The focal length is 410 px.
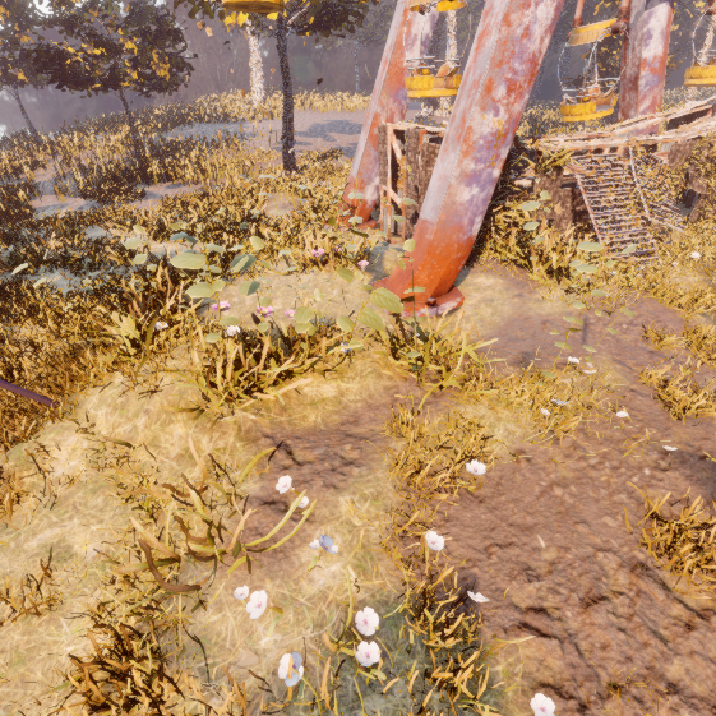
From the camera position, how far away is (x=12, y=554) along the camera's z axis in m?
5.50

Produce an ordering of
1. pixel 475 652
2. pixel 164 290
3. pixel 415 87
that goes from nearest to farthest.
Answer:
1. pixel 475 652
2. pixel 164 290
3. pixel 415 87

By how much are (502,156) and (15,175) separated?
30.8 meters

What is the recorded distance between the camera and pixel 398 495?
5.58 metres

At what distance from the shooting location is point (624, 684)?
3.70m

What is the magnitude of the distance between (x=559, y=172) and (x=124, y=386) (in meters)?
13.9

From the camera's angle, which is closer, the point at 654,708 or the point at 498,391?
the point at 654,708

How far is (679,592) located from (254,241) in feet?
25.5

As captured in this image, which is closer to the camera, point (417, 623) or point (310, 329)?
point (417, 623)

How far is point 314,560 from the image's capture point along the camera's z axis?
4701mm

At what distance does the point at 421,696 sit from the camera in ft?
11.8

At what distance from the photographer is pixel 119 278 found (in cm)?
1286

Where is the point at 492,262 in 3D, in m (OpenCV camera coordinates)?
(4.31, -3.07, 13.13)

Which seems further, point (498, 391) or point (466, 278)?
point (466, 278)

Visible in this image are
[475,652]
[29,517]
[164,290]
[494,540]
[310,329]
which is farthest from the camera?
[164,290]

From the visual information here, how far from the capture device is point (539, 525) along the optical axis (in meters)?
5.42

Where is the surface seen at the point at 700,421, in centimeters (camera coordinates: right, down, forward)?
(545, 102, 652)

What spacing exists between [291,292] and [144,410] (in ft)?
20.2

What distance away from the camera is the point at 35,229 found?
16877 mm

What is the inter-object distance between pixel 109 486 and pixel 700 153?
19.6 m

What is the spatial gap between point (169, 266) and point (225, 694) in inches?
440

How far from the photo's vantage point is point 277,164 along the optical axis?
91.4 ft

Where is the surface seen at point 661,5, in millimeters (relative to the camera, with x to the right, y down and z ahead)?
(11862, -13742, 16012)
